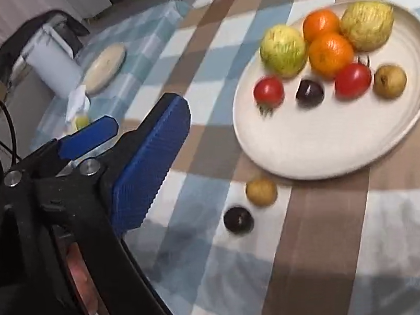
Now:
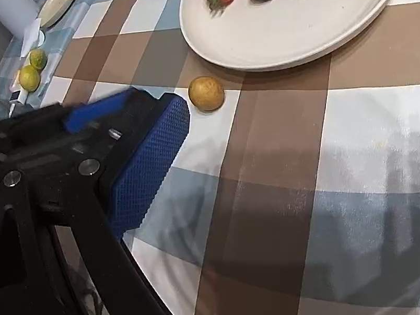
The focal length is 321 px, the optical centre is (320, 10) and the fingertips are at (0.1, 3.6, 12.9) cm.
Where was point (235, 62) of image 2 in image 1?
[286, 169]
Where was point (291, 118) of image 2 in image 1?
[336, 218]
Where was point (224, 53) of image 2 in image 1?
[276, 159]
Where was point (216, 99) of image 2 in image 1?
[269, 198]
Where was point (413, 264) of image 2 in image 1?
out of view
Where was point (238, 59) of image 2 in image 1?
[288, 167]
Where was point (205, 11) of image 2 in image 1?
[256, 115]
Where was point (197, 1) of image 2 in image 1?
[248, 104]
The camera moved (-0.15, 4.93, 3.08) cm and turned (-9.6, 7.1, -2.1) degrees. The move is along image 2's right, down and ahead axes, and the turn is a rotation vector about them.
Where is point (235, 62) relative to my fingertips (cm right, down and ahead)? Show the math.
Match in image 1: (286, 169)
Lens distortion: too large to triangulate
Depth ≈ 23.2 cm
Right of the camera ≈ -6.3 cm
Down from the camera ≈ 3.9 cm
Offset = (right, down, depth) - fingertips = (-6.3, 3.9, 23.2) - (0.1, 3.6, 12.9) = (-6.4, 0.3, 10.3) cm
Between the fingers? no
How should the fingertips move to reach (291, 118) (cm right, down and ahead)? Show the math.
Match in image 1: (336, 218)
Lens distortion: too large to triangulate
Depth ≈ 20.2 cm
Right of the camera ≈ -1.9 cm
Down from the camera ≈ 7.1 cm
Offset = (right, down, depth) - fingertips = (-1.9, 7.1, 20.2) - (0.1, 3.6, 12.9) = (-2.0, 3.5, 7.3) cm
Between the fingers? no
